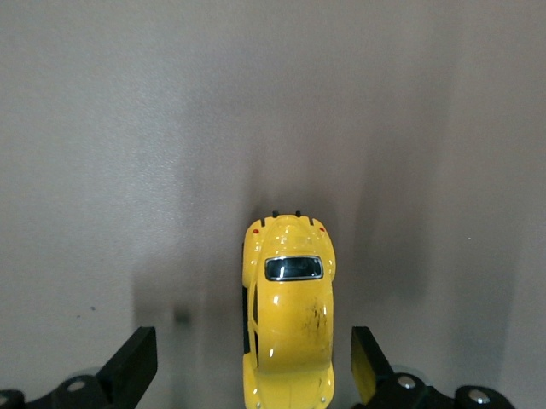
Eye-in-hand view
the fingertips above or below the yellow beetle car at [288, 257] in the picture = below
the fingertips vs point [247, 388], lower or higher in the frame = higher
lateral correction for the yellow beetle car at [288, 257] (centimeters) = right by 1.6
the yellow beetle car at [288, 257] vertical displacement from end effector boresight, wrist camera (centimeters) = up by 4.2
